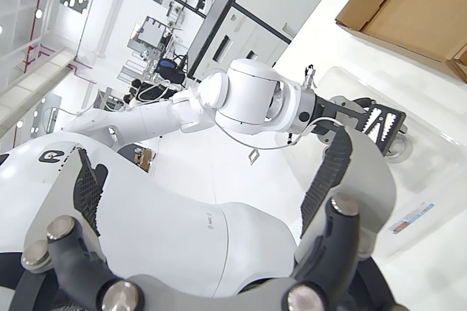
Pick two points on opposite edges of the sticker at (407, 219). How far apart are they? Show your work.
Real size: about 6.8 cm
Opposite edges: (392, 231), (430, 203)
Size in pixels = sqrt((430 - 392)^2 + (231 - 203)^2) = 47 px
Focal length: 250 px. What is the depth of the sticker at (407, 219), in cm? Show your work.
Depth = focal length * real size / size in pixels = 250 * 6.8 / 47 = 36.2 cm
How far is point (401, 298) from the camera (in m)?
0.313
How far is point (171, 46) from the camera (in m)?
4.050
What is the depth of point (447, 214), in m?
0.302
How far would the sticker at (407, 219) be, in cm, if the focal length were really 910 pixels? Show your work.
Depth = focal length * real size / size in pixels = 910 * 6.8 / 47 = 131.7 cm
